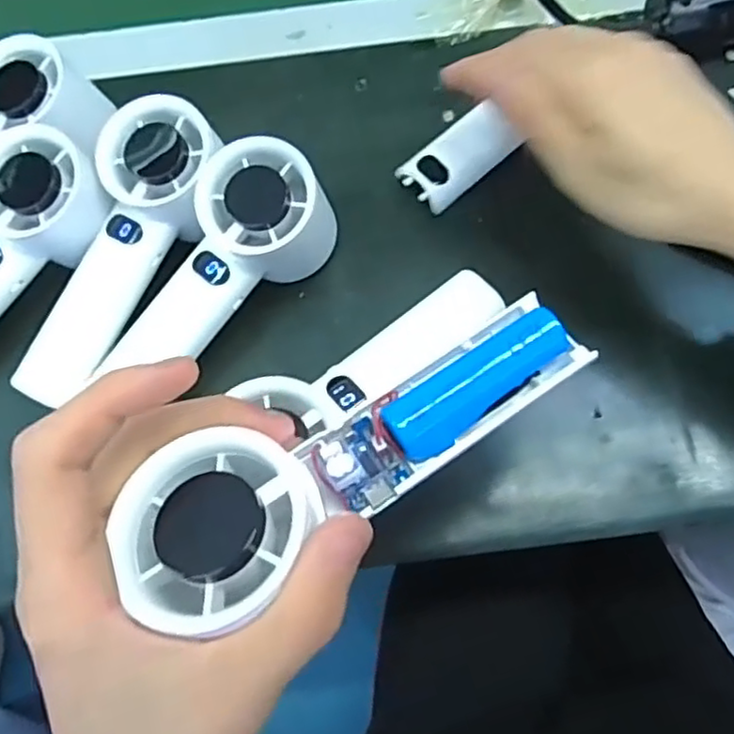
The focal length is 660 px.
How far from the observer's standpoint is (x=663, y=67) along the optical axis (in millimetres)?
243

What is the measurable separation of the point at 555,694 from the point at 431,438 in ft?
1.075

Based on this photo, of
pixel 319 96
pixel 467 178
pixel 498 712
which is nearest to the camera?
pixel 467 178

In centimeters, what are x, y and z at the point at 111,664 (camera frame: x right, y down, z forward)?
(-6.4, 7.5, 17.6)

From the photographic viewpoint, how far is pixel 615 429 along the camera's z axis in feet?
1.035

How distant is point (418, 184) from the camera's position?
356mm

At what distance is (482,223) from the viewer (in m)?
0.352

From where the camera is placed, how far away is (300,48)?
41.3 centimetres

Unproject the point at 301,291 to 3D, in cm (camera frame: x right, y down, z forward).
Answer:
(-3.3, -4.1, 35.5)

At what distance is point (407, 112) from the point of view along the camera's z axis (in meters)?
0.386

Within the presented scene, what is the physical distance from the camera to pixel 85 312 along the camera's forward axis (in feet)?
1.099

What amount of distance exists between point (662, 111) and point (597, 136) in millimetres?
25

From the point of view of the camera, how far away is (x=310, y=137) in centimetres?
38.7

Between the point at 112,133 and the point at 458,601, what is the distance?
37.4 cm

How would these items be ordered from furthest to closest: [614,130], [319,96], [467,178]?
[319,96] > [467,178] > [614,130]

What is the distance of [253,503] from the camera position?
7.68 inches

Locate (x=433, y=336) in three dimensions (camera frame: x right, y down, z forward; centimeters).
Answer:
(3.3, -1.5, 31.0)

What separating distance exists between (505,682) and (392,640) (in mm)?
83

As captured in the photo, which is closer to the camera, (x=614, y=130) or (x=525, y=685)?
(x=614, y=130)

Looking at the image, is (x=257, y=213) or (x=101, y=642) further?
(x=257, y=213)

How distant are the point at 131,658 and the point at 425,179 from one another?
10.48 inches

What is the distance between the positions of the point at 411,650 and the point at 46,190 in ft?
1.208

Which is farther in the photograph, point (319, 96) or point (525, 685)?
point (525, 685)
